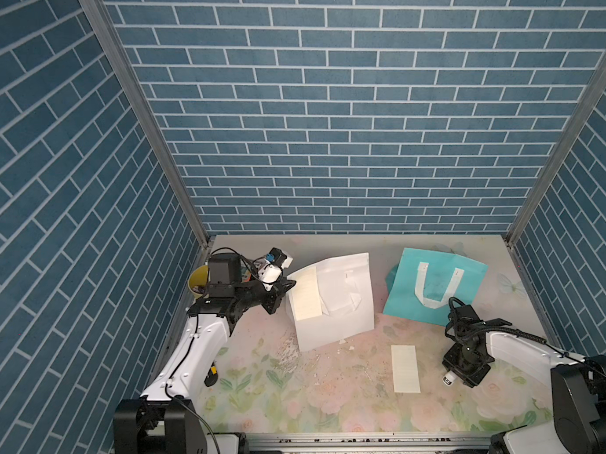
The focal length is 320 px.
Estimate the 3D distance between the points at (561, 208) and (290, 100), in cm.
86.6
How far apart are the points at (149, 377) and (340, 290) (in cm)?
60.8
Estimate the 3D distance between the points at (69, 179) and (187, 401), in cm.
55.4
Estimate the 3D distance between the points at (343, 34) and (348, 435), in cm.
96.9
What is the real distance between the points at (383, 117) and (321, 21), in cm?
27.5
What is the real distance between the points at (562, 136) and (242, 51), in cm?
91.4
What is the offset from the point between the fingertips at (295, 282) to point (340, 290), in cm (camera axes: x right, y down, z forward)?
11.3, 2.3, 5.7
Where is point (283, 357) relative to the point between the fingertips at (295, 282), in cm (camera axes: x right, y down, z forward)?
-5.0, 22.0, 10.7
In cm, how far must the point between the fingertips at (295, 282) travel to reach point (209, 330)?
30.2
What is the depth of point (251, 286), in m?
0.71
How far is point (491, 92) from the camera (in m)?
0.86
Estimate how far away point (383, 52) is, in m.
0.79
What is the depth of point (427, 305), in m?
0.94
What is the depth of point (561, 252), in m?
1.00
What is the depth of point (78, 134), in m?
0.68
